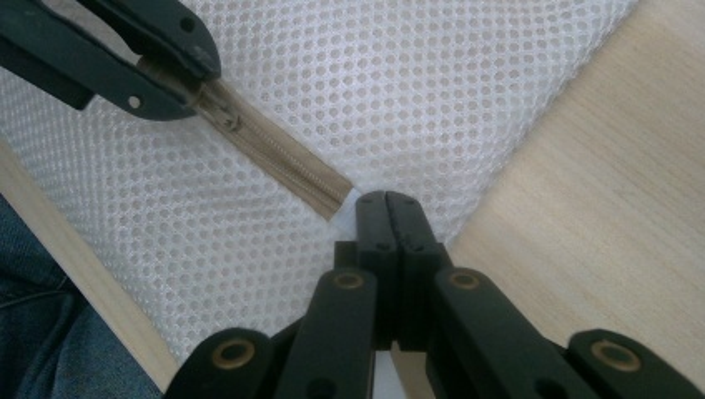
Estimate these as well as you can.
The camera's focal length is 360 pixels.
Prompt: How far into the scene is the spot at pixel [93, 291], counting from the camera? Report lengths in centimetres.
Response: 12.4 cm

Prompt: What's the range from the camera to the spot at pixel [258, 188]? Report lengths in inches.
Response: 4.4 in

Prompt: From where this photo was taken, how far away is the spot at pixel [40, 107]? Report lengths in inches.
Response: 4.8 in

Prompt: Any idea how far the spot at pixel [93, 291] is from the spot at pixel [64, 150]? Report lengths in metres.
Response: 0.049 m

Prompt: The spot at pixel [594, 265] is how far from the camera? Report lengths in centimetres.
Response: 10.7 cm

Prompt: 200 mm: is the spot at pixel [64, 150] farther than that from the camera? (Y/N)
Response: N

